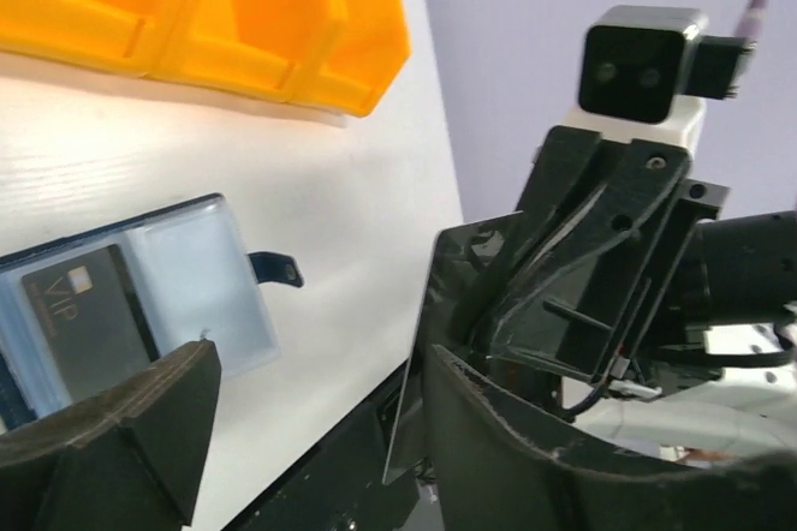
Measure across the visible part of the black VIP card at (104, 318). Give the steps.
True size ≈ 4.7 cm
Opposite edges: (46, 339), (138, 306)
Size in pixels = √((138 − 46)² + (339 − 306)²) = 98 px
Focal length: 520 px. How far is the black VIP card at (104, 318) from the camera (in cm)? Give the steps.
Depth = focal length × true size ÷ size in pixels = 520 × 4.7 ÷ 98 = 24.9 cm
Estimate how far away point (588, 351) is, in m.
0.21
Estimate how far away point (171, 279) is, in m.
0.28
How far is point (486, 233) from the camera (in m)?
0.20
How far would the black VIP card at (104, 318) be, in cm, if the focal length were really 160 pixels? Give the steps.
Depth = focal length × true size ÷ size in pixels = 160 × 4.7 ÷ 98 = 7.7 cm
